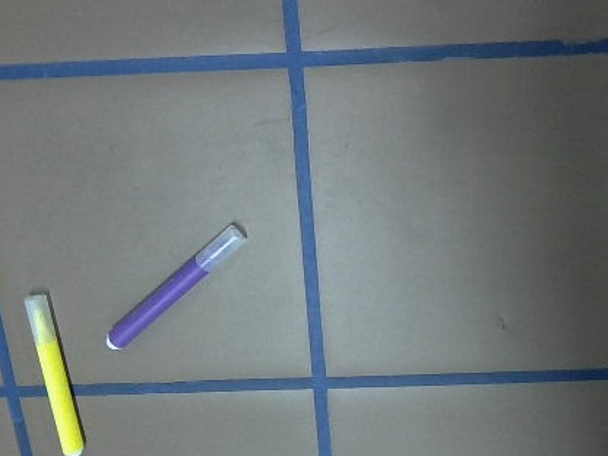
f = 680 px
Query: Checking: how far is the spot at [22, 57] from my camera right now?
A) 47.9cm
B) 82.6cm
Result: A
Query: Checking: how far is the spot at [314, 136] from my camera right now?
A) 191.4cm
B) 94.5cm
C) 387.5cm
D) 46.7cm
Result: D
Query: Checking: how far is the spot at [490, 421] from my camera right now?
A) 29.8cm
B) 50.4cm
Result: B
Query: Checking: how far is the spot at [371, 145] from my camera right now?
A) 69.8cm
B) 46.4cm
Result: B
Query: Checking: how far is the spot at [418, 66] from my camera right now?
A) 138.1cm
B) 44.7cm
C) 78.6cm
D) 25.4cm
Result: B
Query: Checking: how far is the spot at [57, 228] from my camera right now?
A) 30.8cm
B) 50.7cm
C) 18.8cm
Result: B
